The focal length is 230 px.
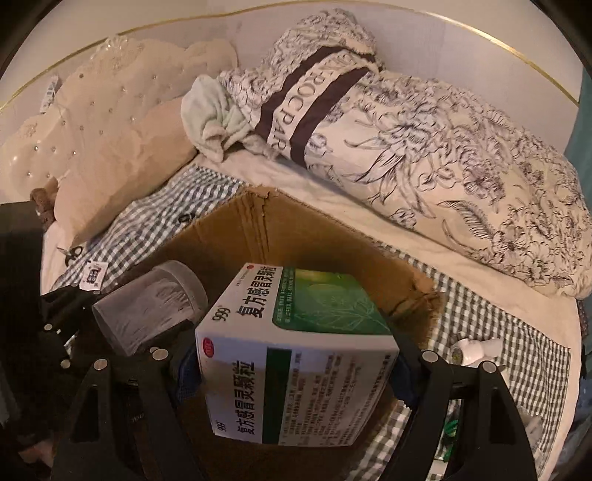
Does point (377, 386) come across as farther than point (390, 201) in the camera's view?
No

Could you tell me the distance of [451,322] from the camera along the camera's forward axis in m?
0.29

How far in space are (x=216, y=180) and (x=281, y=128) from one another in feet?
0.64

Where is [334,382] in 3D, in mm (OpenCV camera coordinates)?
(15, 50, 75)

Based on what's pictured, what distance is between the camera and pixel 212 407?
0.08 meters

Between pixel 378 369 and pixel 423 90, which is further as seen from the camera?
pixel 423 90

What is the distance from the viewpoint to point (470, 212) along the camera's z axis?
0.31 meters

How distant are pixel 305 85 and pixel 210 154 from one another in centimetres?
31.9

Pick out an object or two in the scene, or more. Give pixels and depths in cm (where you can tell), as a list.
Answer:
- open cardboard box [237, 229]: 25.7 cm
- tufted headboard [73, 122]

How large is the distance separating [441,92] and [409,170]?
1.035 ft

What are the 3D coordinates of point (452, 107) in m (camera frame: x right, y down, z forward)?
(0.358, -0.322, 0.354)

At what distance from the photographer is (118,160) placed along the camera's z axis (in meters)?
0.41

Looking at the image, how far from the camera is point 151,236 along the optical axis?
381 mm

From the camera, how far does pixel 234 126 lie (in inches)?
20.42

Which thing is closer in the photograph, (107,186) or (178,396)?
(178,396)

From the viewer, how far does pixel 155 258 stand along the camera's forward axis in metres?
0.19

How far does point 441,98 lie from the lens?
37.3 centimetres

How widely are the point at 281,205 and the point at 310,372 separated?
0.623 ft
